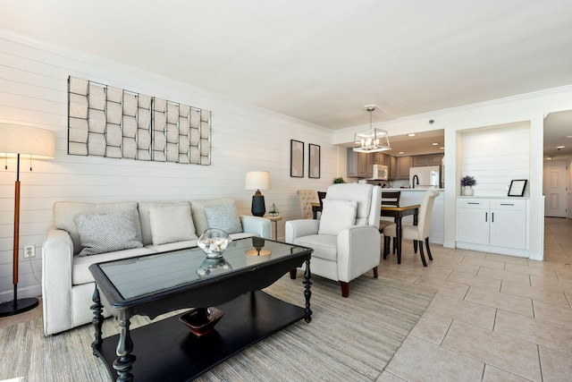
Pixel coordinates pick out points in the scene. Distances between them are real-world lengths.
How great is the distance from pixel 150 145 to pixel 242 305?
232cm

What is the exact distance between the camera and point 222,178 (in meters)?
4.07

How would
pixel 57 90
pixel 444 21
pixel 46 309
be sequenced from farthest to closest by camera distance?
pixel 57 90, pixel 444 21, pixel 46 309

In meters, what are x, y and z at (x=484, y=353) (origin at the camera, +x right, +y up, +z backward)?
(1.26, -1.03, -1.67)

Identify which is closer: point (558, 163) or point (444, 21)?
point (444, 21)

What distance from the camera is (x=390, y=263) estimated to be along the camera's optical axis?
3699mm

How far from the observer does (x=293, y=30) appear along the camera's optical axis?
7.80 feet

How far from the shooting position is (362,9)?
208cm

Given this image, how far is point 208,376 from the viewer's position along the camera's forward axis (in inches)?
57.9

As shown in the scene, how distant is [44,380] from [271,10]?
2829 mm

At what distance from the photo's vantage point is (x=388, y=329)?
196 centimetres

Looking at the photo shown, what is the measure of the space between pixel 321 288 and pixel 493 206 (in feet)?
11.2

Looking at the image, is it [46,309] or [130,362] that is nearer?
[130,362]

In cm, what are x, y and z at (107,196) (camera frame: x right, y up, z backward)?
(-202, -6, -298)

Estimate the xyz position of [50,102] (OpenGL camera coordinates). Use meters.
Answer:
(-2.36, 0.89, -2.64)

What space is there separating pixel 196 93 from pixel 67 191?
6.45ft

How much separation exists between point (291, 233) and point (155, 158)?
196 centimetres

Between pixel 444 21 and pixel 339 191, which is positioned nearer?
pixel 444 21

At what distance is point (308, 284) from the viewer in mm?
2064

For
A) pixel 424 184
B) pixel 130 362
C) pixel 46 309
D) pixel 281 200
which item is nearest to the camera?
pixel 130 362

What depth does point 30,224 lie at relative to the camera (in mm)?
2525

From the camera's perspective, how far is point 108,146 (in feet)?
9.76

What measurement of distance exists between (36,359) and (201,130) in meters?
2.90
